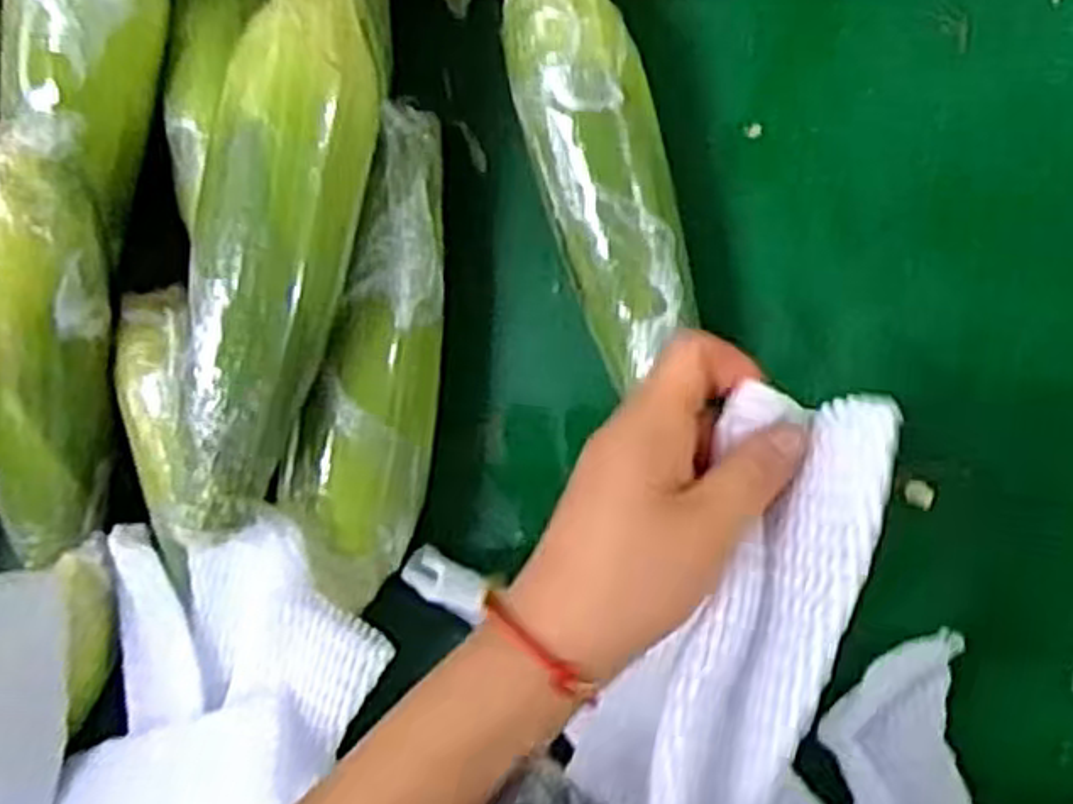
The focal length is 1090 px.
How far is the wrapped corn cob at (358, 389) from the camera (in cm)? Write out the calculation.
Edge pixels: (440, 130), (314, 578)
Real span ≈ 21.4 cm
Apparent span = sqrt((440 - 314)^2 + (578 - 130)^2) = 465 px
Distance = focal length * real span / apparent span = 1090 * 21.4 / 465 = 50.2 cm
